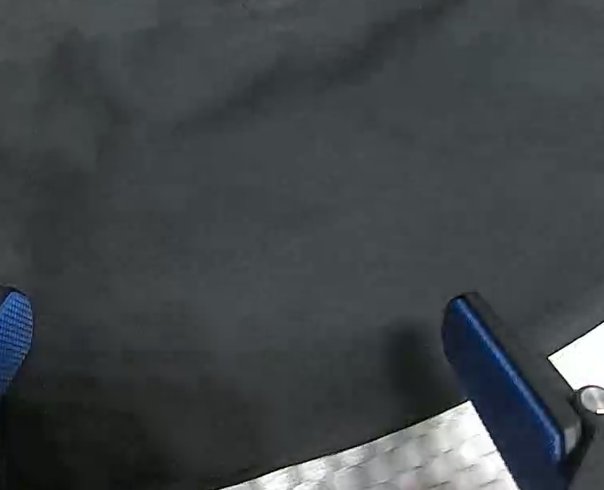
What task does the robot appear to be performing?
Possibly handling dark fabric

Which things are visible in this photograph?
A large piece of dark fabric, two blue and black gripper fingers, and a light, shiny textured surface are visible.

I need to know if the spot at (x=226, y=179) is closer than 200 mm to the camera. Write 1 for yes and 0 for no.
1

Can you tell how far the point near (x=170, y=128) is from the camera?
about 159 mm

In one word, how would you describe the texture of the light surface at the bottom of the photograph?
Patterned

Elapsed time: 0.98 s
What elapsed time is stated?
The stated elapsed time is 0.98 s.

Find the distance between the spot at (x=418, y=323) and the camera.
about 148 mm

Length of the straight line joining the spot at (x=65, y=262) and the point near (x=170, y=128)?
about 59 mm

